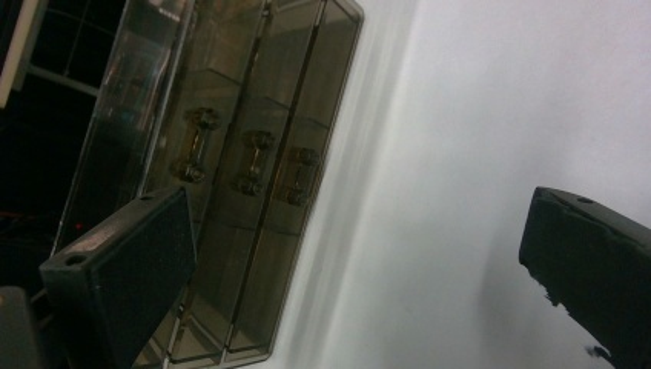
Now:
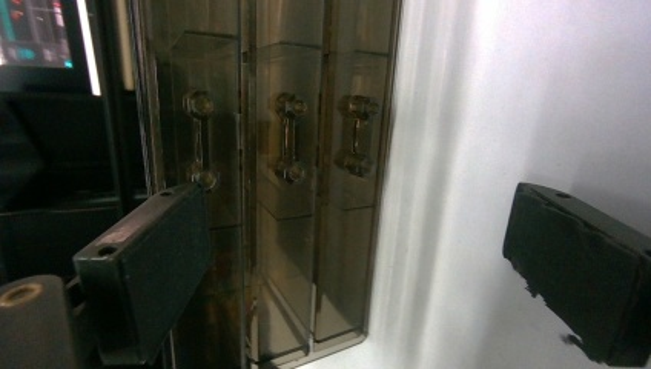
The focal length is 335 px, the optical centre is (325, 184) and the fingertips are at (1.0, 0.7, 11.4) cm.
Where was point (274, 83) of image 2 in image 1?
[253, 122]
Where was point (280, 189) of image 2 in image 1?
[239, 202]
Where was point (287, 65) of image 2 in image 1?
[265, 112]
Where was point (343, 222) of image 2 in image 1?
[274, 244]
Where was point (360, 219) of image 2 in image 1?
[286, 244]
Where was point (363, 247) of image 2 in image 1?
[284, 268]
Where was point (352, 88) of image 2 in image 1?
[302, 143]
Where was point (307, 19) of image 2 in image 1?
[285, 87]
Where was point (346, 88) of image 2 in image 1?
[298, 142]
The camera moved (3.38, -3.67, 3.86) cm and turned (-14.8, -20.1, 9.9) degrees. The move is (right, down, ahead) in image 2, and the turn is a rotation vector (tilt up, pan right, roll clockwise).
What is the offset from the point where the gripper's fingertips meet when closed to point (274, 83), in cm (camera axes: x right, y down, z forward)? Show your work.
Same point in image 1: (253, 122)
Lens distortion: small
Without the rotation = (253, 122) rotated by (14.8, 20.1, -9.9) degrees = (353, 32)
Disparity in x = 353 - 274 = 79 px
Pixels from centre = 353 - 325 = 28 px
Depth = (focal length * move right - pixels from centre * move ahead) / disparity = (335 * 3.38 - 28 * 3.86) / 79 = (1132.3 - 108.08) / 79 = 1024.22 / 79 = 13.0 cm
Right of the camera = (x - centre x) * depth / focal length = (274 - 325) * 13.0 / 335 = -2.0 cm
Down from the camera = (y - centre y) * depth / focal length = (83 - 184) * 13.0 / 335 = -3.9 cm
From the fingertips = (right, down, depth) - fingertips = (-2.0, -3.9, 13.0) - (1.0, 0.7, 11.4) = (-3.0, -4.6, 1.6) cm
Would the fingertips close on that exact spot? no
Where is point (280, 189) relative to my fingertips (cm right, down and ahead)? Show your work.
Same point in image 1: (239, 202)
Lens distortion: small
Without the rotation = (239, 202) rotated by (14.8, 20.1, -9.9) degrees = (355, 119)
Disparity in x = 355 - 280 = 75 px
Pixels from centre = 355 - 325 = 30 px
Depth = (focal length * move right - pixels from centre * move ahead) / disparity = (335 * 3.38 - 30 * 3.86) / 75 = (1132.3 - 115.8) / 75 = 1016.5 / 75 = 13.6 cm
Right of the camera = (x - centre x) * depth / focal length = (280 - 325) * 13.6 / 335 = -1.8 cm
Down from the camera = (y - centre y) * depth / focal length = (189 - 184) * 13.6 / 335 = 0.2 cm
From the fingertips = (right, down, depth) - fingertips = (-1.8, 0.2, 13.6) - (1.0, 0.7, 11.4) = (-2.8, -0.5, 2.2) cm
Would the fingertips close on that exact spot? no
